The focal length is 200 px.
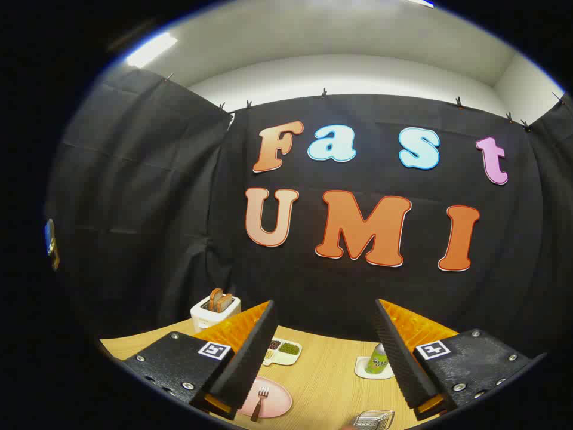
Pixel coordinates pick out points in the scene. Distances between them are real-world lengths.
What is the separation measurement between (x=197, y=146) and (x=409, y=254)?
4.529 feet

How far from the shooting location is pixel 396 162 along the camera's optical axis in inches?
30.84

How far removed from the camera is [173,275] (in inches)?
37.38

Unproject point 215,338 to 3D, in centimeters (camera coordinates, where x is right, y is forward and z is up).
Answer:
(-4.8, 8.8, -8.1)

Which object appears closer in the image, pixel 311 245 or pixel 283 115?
pixel 311 245

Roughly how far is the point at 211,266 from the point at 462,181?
1.463m

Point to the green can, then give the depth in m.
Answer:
(379, 359), 0.359 m

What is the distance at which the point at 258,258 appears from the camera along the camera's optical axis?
105.5 centimetres

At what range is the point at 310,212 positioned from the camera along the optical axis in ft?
3.067

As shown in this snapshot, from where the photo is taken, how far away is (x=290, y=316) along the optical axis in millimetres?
916

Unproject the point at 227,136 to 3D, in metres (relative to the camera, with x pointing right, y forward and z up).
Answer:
(-0.447, 1.262, 0.635)

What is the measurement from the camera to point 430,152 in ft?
2.337

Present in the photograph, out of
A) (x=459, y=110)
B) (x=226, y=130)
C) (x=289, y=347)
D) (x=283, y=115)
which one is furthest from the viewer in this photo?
(x=226, y=130)

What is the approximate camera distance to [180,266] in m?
0.990

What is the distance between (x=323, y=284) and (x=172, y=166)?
110.9cm

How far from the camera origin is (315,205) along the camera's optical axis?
928mm

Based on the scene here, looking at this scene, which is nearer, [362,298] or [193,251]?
[362,298]

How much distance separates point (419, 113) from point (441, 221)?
0.706 m
